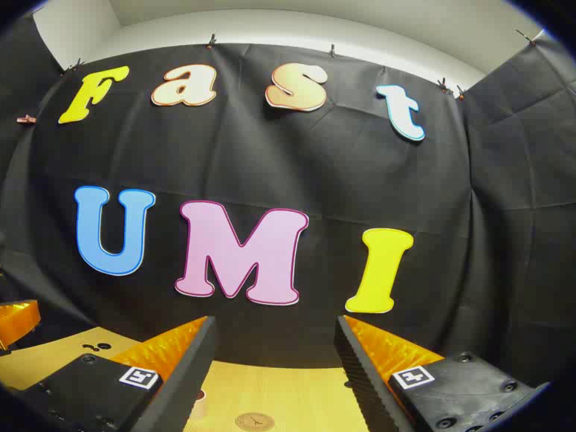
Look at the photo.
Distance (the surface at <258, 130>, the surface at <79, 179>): 67.9 centimetres
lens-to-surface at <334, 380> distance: 59.2 centimetres
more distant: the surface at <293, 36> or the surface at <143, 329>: The surface at <293, 36>
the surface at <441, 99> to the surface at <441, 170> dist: 42.7 centimetres
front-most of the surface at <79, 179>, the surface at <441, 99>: The surface at <79, 179>
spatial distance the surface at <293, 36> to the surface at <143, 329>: 154.5 centimetres
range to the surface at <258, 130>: 69.7 centimetres
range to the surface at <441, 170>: 72.3 centimetres
